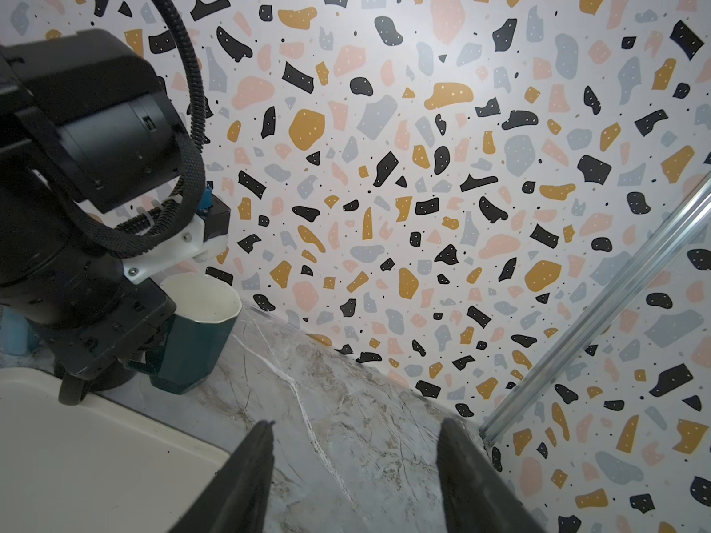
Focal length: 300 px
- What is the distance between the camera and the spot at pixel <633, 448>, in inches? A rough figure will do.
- About 18 in from the camera.
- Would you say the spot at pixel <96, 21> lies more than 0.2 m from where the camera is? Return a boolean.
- true
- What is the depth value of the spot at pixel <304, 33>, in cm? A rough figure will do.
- Somewhere near 46 cm.
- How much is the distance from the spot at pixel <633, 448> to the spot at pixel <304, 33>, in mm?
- Just about 780 mm.
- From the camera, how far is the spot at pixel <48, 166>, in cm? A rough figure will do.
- I'd estimate 14 cm.
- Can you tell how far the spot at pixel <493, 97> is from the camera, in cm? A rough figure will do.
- About 48 cm from the camera.
